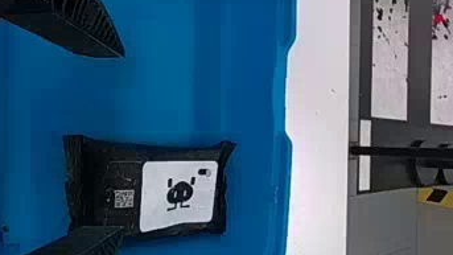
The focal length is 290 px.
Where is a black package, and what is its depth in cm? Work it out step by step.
Location: (148, 189)
Edges: (67, 185), (225, 192)
Apparent size = sqrt((225 - 67)^2 + (192 - 185)^2) = 158 px
True size: about 13.2 cm
Depth = focal length * true size / apparent size = 290 * 13.2 / 158 = 24.2 cm
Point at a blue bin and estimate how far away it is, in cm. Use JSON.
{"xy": [192, 93], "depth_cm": 28.0}
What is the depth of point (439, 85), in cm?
215.7
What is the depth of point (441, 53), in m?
2.180
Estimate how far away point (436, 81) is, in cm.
214.0
